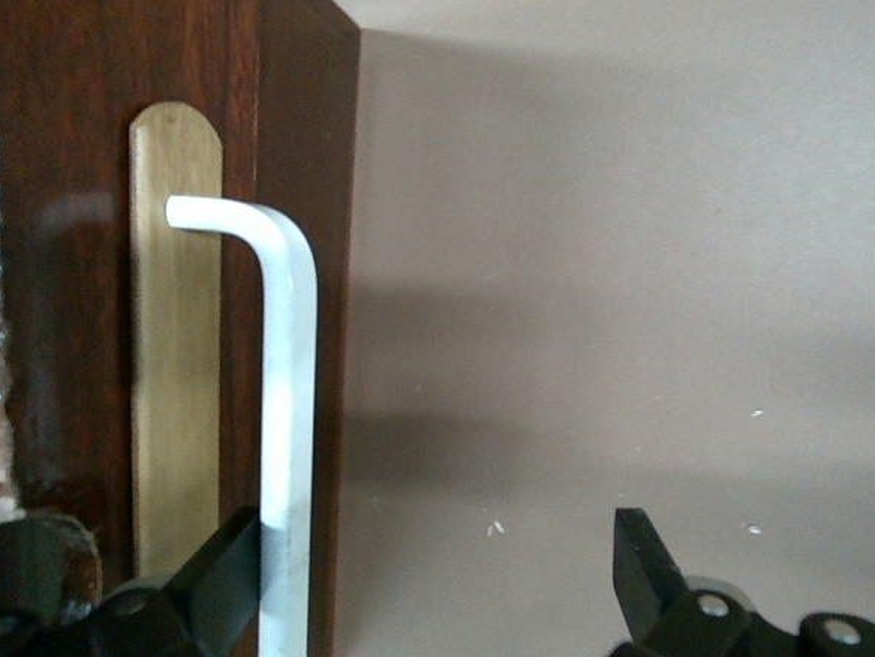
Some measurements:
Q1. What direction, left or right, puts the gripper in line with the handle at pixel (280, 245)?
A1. For the handle at pixel (280, 245), it's left.

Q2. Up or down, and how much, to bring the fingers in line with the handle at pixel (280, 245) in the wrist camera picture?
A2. You need 8.2 centimeters up.

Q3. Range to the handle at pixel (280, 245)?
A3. 13.7 centimeters or so.

